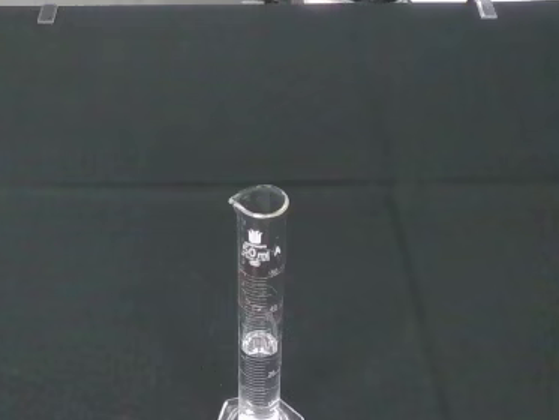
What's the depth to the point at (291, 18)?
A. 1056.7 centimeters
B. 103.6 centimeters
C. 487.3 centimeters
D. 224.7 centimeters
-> B. 103.6 centimeters
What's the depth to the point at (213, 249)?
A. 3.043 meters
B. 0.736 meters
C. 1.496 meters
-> B. 0.736 meters
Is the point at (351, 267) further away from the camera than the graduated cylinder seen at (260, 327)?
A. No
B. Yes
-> B. Yes
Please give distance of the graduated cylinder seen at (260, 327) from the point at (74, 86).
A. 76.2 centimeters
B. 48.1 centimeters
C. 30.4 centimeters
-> B. 48.1 centimeters
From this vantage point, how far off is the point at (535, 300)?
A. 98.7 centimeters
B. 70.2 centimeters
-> B. 70.2 centimeters
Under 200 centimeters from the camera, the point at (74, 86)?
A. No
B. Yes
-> B. Yes
